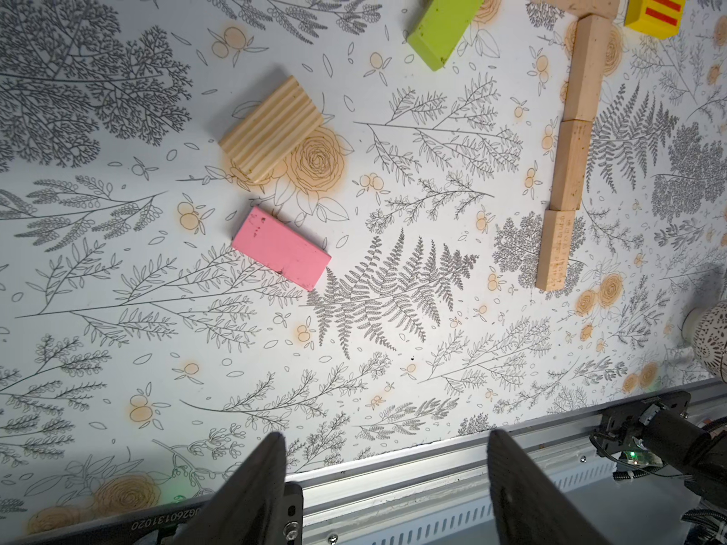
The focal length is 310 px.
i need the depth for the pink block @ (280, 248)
209 mm.
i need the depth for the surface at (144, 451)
230 mm.
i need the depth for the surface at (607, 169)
301 mm.
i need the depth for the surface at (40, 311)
192 mm.
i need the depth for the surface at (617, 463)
404 mm.
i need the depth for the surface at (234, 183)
205 mm.
